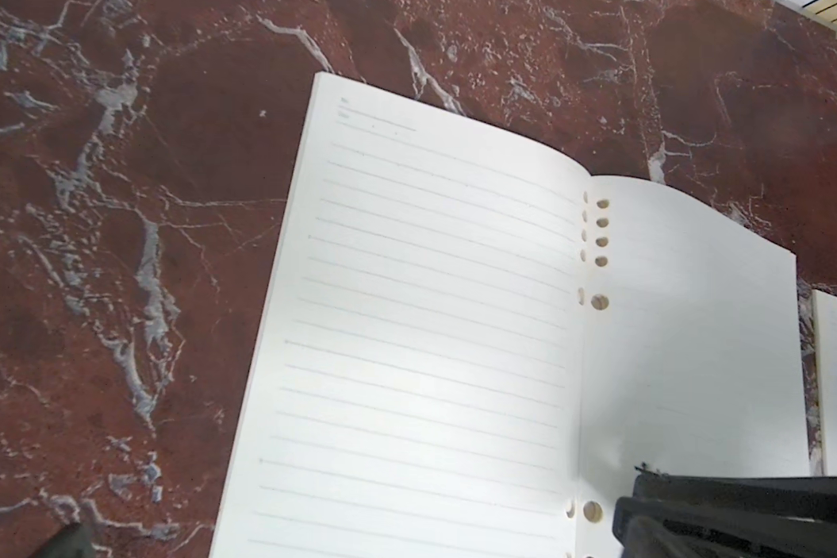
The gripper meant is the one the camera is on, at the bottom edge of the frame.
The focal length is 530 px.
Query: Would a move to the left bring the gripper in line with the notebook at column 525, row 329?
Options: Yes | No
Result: No
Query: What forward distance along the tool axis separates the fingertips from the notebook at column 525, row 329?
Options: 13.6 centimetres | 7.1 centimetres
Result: 13.6 centimetres
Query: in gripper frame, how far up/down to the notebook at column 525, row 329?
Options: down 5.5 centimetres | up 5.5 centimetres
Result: down 5.5 centimetres
